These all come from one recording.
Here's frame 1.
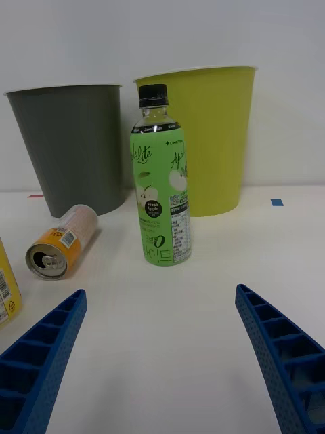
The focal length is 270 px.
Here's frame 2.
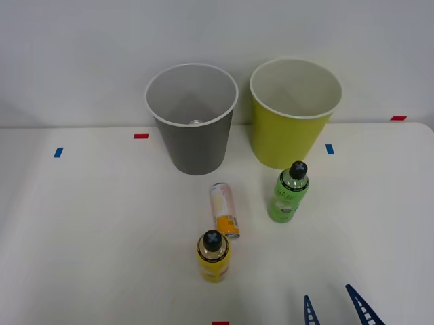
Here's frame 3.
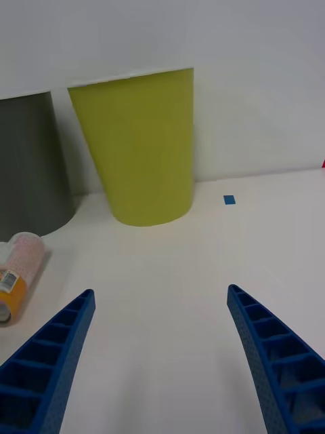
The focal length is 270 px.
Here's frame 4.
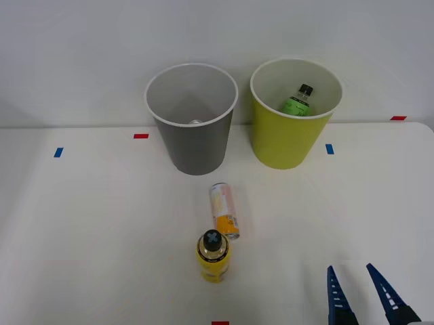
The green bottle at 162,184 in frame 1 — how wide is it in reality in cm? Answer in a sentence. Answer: That'd be about 5.9 centimetres.
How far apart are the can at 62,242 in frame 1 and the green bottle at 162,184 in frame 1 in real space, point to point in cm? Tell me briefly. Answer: Approximately 14.1 centimetres.
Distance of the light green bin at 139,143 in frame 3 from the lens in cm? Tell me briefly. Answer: Maybe 37.7 centimetres.
